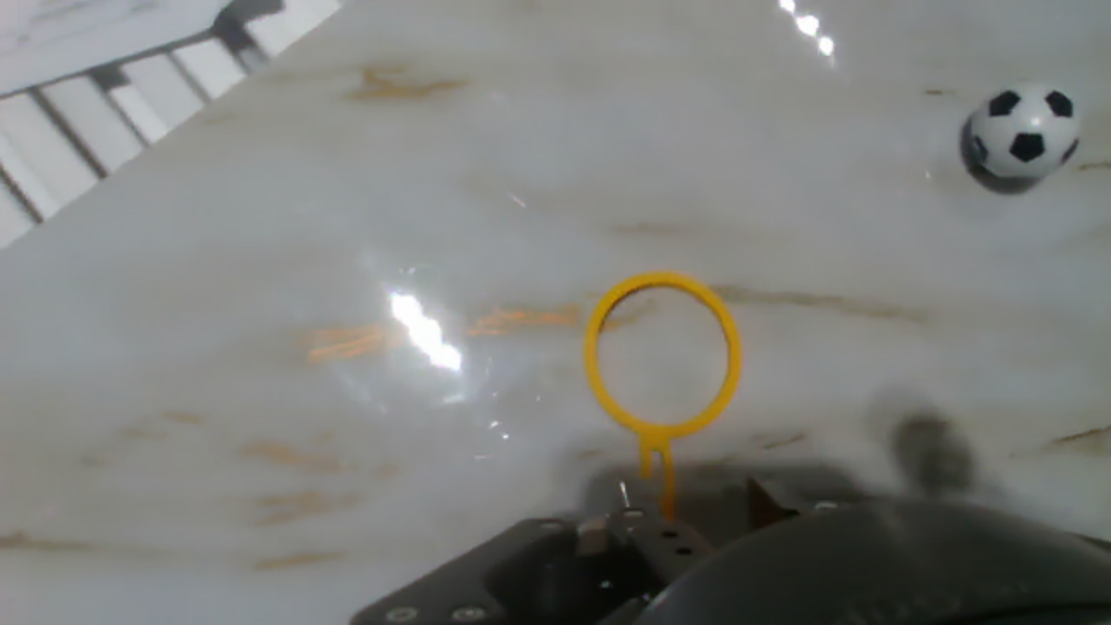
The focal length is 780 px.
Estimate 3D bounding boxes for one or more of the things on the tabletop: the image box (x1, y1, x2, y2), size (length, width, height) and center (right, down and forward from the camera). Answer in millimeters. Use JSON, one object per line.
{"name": "small soccer ball", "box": [969, 82, 1080, 179], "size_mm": [32, 28, 34], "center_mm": [165, -62, 285]}

